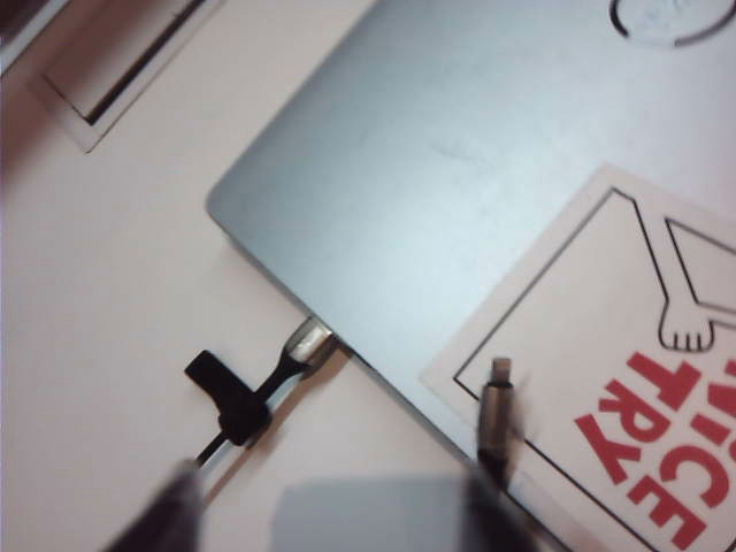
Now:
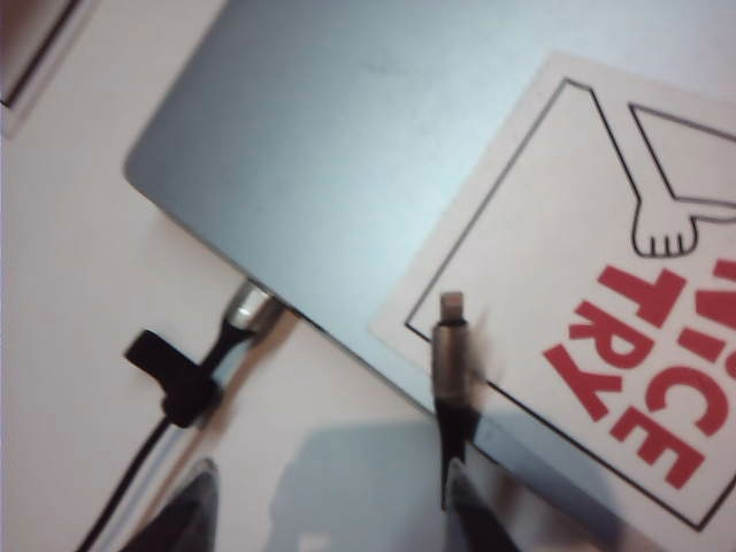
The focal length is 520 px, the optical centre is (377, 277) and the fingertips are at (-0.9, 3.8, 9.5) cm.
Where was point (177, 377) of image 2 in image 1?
[233, 399]
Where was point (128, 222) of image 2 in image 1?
[197, 248]
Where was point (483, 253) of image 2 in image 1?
[529, 326]
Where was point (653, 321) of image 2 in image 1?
[671, 404]
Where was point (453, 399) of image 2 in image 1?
[496, 451]
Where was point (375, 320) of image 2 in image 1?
[427, 371]
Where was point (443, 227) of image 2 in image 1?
[495, 298]
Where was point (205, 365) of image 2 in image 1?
[260, 391]
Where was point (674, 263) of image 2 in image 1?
[692, 358]
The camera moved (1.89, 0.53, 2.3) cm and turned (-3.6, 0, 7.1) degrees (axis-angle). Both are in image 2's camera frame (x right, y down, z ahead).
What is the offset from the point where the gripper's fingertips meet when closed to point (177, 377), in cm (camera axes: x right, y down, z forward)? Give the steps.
Same point in image 1: (233, 399)
Lens distortion: small
Corrected for the turn = (233, 399) rotated by (3.6, 0, -7.1) degrees = (249, 382)
Parallax in x = 249 − 177 = 72 px
Pixels from centre = 249 − 377 = -128 px
Depth = (focal length × move right − pixels from centre × move ahead) / parallax = (520 × 1.89 − (-128) × 2.3) / 72 = (982.8 − (-294.4)) / 72 = 1277.2 / 72 = 17.7 cm
Right of the camera = (x − centre x) × depth / focal length = (177 − 377) × 17.7 / 520 = -6.8 cm
Down from the camera = (y − centre y) × depth / focal length = (377 − 277) × 17.7 / 520 = 3.4 cm
Offset = (right, down, depth) − fingertips = (-6.8, 3.4, 17.7) − (-0.9, 3.8, 9.5) = (-5.9, -0.4, 8.2) cm
Between the fingers? no
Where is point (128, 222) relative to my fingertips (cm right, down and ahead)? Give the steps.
Same point in image 1: (197, 248)
Lens distortion: small
Corrected for the turn = (197, 248) rotated by (3.6, 0, -7.1) degrees = (192, 238)
Parallax in x = 192 − 128 = 64 px
Pixels from centre = 192 − 377 = -185 px
Depth = (focal length × move right − pixels from centre × move ahead) / parallax = (520 × 1.89 − (-185) × 2.3) / 64 = (982.8 − (-425.5)) / 64 = 1408.3 / 64 = 22.0 cm
Right of the camera = (x − centre x) × depth / focal length = (128 − 377) × 22.0 / 520 = -10.5 cm
Down from the camera = (y − centre y) × depth / focal length = (222 − 277) × 22.0 / 520 = -2.3 cm
Offset = (right, down, depth) − fingertips = (-10.5, -2.3, 22.0) − (-0.9, 3.8, 9.5) = (-9.6, -6.1, 12.5) cm
Between the fingers? no
